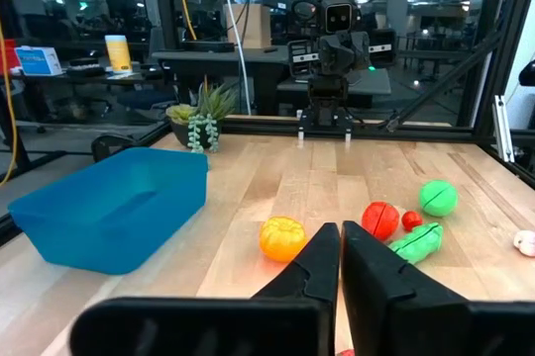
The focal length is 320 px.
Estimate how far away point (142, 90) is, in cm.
297.1
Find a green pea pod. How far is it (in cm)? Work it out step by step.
Position in the image: (420, 242)
Opposite edges: (412, 232), (427, 255)
Size in the image = √((427 - 412)² + (255 - 232)²) = 27 px
Actual size ≈ 2.8 cm
Depth = focal length × actual size / size in the image = 320 × 2.8 / 27 = 33.2 cm
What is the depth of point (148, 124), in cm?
336.0
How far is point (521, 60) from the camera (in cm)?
68.1
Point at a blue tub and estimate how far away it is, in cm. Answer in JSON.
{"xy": [87, 211], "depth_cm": 38.8}
